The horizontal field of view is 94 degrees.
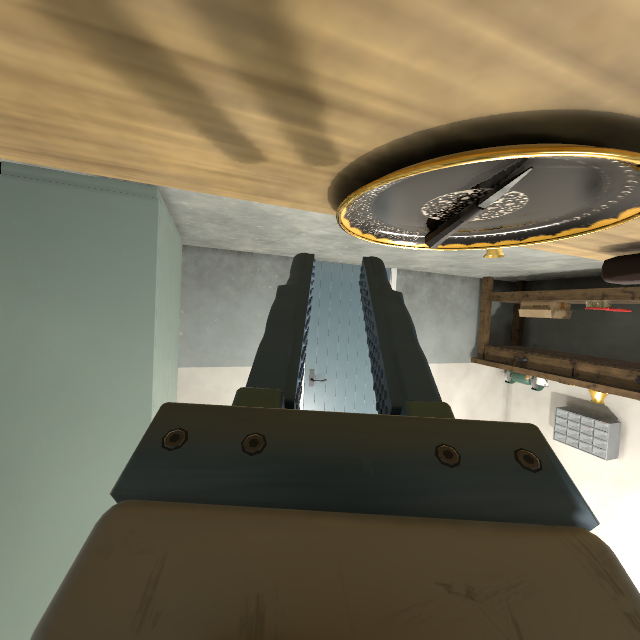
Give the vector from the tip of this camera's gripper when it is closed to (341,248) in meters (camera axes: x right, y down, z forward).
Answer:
(0.135, -0.453, 1.841)

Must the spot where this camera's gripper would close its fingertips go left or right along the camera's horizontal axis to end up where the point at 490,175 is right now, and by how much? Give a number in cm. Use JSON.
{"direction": "right", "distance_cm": 7.5}

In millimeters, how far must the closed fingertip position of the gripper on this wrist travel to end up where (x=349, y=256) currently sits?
2182

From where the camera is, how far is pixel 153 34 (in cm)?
8.3

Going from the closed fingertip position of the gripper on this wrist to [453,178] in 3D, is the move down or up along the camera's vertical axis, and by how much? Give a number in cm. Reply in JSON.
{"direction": "up", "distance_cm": 4.4}

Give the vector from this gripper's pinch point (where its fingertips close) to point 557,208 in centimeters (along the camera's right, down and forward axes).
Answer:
(13.9, -4.1, 2.1)

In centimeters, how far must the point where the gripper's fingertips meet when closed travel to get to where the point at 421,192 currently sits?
6.7

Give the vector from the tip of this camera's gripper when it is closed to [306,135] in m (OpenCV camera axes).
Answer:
(-0.016, -0.050, -0.038)

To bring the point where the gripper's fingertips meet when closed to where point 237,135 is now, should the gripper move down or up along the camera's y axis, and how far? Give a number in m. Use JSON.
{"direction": "up", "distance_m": 0.052}

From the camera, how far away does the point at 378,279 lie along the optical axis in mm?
137

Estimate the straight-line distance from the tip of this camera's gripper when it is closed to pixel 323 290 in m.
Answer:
2.397

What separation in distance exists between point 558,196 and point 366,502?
0.201 meters

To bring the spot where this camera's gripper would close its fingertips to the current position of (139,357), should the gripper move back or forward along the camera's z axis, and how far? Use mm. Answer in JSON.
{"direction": "forward", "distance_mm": 931}

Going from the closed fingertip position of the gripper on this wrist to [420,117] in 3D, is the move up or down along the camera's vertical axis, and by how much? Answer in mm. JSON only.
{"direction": "up", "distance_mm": 47}

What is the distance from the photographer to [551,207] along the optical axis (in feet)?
0.608

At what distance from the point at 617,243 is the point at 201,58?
355mm

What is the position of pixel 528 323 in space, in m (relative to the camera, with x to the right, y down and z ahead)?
(2.207, 0.037, 3.157)

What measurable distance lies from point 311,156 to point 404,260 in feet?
7.618

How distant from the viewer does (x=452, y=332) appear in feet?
10.000

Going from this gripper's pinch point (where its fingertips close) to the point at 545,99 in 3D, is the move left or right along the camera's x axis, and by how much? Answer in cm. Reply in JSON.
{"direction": "right", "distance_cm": 6.5}
